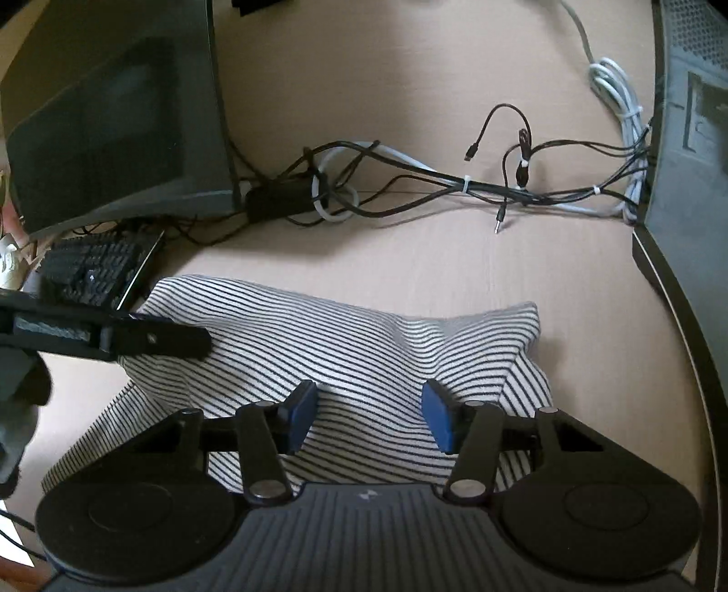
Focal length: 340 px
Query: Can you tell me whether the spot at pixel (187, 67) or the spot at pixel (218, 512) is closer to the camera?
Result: spot at pixel (218, 512)
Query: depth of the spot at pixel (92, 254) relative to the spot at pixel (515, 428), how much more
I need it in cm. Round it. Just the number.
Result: 28
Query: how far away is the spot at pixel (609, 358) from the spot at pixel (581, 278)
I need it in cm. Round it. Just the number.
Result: 9
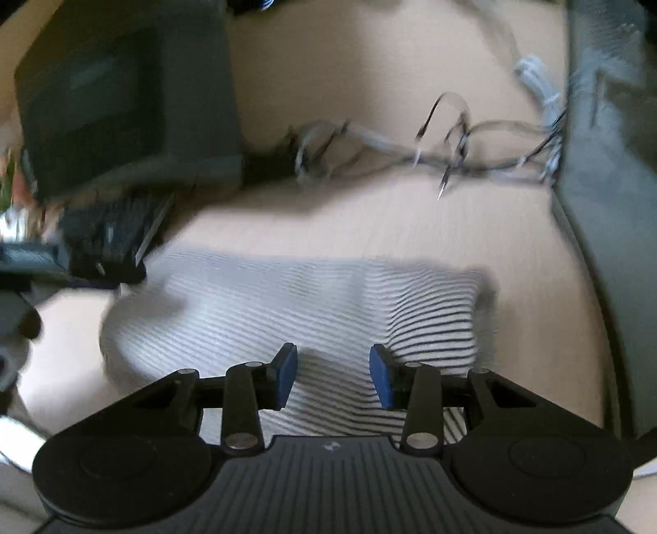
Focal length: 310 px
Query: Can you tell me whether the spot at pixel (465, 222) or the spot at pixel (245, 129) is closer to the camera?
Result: spot at pixel (465, 222)
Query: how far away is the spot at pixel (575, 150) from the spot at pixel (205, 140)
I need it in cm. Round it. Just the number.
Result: 42
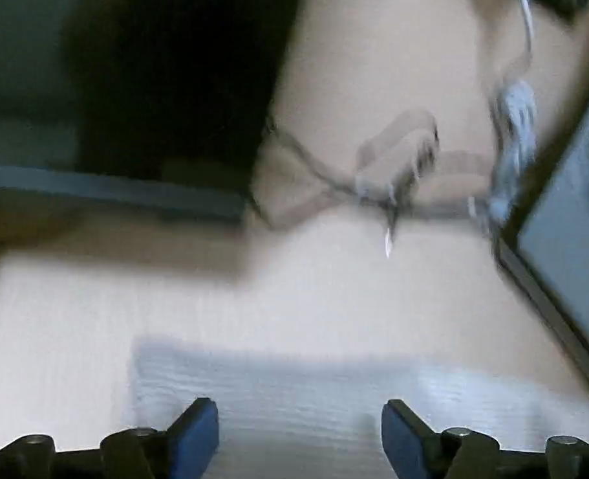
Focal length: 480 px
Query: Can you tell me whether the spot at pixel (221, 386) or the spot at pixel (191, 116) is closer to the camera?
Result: spot at pixel (191, 116)
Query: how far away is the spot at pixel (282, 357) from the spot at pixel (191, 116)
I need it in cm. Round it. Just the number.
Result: 18
